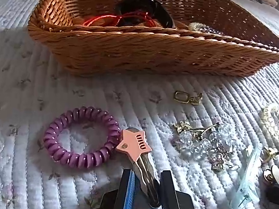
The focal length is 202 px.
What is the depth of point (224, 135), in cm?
17.0
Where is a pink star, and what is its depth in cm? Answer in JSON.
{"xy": [135, 145], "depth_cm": 13.2}
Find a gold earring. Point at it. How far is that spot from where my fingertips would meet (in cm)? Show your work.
Where the fingertips would meet: pixel (148, 175), depth ≈ 13.1 cm
Gold earring: pixel (187, 98), depth ≈ 18.6 cm
Forward = object depth − fingertip depth = 18.6 − 13.1 = 5.5 cm
Right of the fingertips ≈ 3.7 cm
Down from the fingertips ≈ -5.9 cm
Straight-line distance = √(forward² + right² + down²) = √(5.5² + 3.7² + (-5.9)²) = 8.9 cm
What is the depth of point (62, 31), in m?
0.117
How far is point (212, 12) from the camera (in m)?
0.297
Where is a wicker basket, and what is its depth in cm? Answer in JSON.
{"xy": [153, 44], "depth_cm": 14.2}
